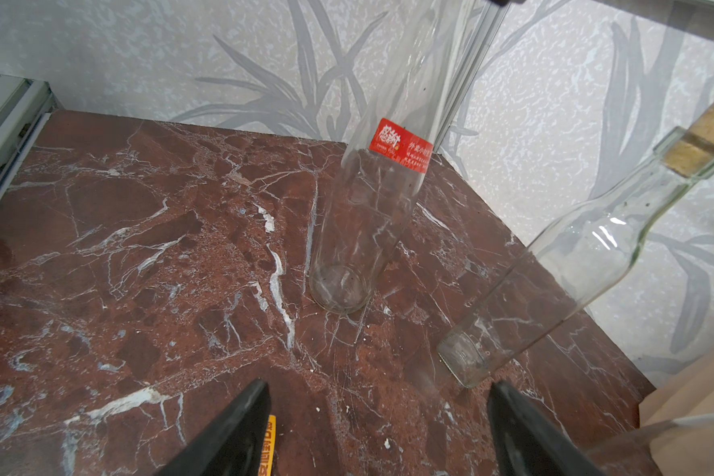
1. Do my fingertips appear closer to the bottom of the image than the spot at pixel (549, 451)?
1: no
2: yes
1: no
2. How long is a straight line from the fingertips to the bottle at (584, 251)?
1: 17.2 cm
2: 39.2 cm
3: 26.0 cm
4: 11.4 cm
1: 17.2 cm
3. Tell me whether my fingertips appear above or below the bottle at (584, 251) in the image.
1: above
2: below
2: below
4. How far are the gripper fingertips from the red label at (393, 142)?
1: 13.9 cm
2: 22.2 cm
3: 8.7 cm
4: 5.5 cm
1: 13.9 cm
